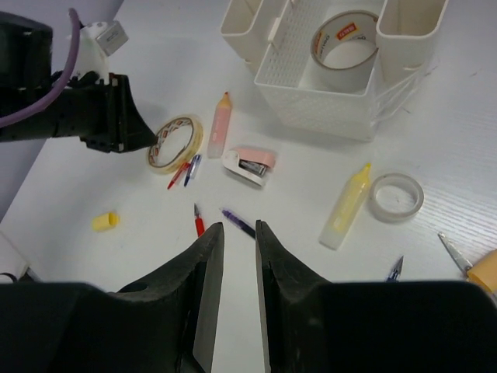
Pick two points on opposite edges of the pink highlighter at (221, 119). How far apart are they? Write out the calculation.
Real size ≈ 10.3 cm
Edges: (213, 158), (227, 92)
Size in pixels = sqrt((227 - 213)^2 + (158 - 92)^2) = 67 px
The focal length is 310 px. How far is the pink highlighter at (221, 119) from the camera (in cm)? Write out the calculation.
Distance from the camera = focal length * real size / size in pixels = 310 * 10.3 / 67 = 47.7 cm
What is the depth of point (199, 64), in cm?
51.4
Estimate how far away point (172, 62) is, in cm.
54.5
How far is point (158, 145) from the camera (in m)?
0.50
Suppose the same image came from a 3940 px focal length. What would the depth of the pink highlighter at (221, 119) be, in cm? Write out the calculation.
Distance from the camera = focal length * real size / size in pixels = 3940 * 10.3 / 67 = 605.7 cm
